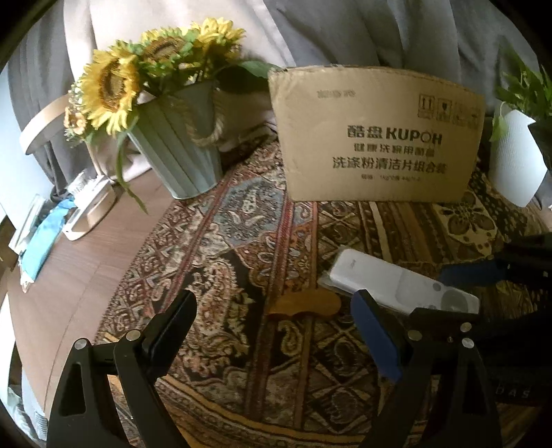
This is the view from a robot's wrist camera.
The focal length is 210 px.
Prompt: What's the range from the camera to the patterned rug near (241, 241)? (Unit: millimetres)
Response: Somewhere near 220 mm.

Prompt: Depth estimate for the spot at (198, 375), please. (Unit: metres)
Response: Approximately 0.127 m.

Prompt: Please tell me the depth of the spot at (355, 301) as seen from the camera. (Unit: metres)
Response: Looks like 0.103 m.

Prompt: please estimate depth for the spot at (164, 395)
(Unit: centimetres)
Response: 11.5 cm from the camera.

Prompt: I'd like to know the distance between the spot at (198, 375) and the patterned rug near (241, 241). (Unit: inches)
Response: Straight line: 5.4 in.

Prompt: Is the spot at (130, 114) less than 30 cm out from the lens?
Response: Yes.

